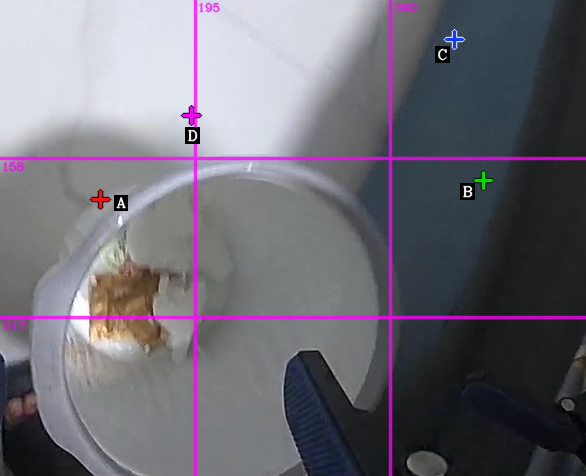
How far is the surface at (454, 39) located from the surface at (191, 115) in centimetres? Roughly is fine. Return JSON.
{"value_cm": 30}
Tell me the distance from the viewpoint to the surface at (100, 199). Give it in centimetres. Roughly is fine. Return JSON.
{"value_cm": 47}
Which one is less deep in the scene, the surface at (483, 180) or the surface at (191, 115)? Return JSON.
{"value": "surface at (483, 180)"}
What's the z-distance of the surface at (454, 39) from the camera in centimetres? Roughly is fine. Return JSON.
{"value_cm": 56}
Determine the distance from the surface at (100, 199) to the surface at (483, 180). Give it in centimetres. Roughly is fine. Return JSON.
{"value_cm": 33}
